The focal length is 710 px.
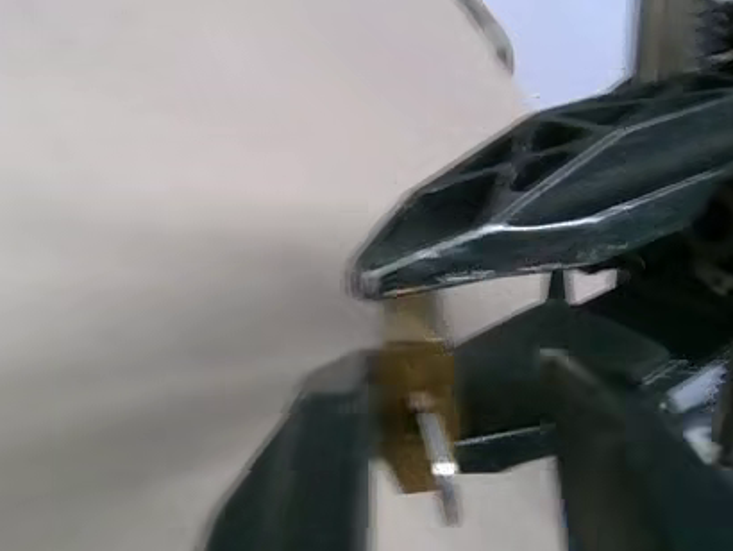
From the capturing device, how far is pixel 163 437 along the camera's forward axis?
198mm

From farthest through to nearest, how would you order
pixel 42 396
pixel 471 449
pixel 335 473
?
pixel 42 396 → pixel 471 449 → pixel 335 473

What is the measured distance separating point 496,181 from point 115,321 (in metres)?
0.14

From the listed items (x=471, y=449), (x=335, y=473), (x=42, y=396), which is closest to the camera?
(x=335, y=473)

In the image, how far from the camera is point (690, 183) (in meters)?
0.10

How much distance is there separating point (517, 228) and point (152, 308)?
15.5 cm

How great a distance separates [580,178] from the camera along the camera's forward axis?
0.09 m

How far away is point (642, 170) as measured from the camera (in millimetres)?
96

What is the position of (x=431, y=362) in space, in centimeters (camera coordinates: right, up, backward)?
(0.9, -1.2, -9.4)

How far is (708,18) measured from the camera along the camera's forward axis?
12.6cm

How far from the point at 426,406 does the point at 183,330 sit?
14.2cm

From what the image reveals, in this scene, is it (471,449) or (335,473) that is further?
(471,449)

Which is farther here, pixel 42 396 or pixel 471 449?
pixel 42 396

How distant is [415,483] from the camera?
103 mm

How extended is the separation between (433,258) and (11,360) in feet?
0.44

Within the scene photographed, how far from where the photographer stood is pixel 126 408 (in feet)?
0.64

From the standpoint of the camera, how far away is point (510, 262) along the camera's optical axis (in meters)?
0.09

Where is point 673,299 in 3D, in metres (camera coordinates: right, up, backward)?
(0.057, -0.004, -0.128)

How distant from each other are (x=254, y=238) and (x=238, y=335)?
46 mm

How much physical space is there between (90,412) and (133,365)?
2.1 cm

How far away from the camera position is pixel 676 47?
127 millimetres

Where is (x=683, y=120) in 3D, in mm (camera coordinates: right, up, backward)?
(45, 22, -99)
